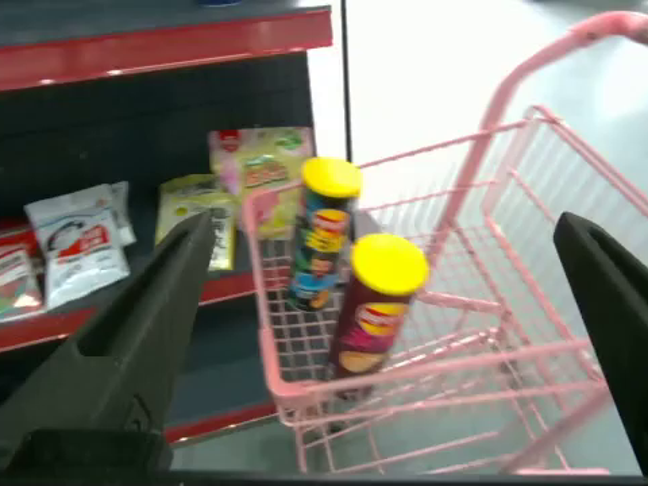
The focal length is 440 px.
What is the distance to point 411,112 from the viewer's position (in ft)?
7.029

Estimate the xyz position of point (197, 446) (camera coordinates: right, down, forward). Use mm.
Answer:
(-288, 468, 1031)

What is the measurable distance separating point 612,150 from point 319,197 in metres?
1.883

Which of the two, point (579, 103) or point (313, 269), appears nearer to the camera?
point (313, 269)

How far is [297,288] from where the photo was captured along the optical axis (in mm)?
564

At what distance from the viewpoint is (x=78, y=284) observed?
2.469ft

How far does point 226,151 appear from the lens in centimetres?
73.4

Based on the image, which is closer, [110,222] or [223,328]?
[110,222]

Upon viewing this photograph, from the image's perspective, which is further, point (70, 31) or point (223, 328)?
point (223, 328)

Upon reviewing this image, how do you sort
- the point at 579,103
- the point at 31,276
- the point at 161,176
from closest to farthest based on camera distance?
the point at 31,276 < the point at 161,176 < the point at 579,103

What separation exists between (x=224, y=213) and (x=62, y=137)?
0.324m

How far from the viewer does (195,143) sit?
2.925 ft

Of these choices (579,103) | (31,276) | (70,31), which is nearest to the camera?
(70,31)

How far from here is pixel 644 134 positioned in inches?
74.97

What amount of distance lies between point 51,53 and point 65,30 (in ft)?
0.116

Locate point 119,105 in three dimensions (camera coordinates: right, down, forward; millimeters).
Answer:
(-366, -246, 814)

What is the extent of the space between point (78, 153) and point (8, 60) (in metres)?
0.422

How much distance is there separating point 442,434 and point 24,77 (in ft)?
3.215

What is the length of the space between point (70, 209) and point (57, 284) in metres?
0.148

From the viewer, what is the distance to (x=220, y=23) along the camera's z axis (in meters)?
0.477

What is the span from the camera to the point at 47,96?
0.778 m

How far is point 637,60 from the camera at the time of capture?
2.447 m

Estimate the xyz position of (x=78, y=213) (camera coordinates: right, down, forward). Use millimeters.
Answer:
(-440, -52, 821)
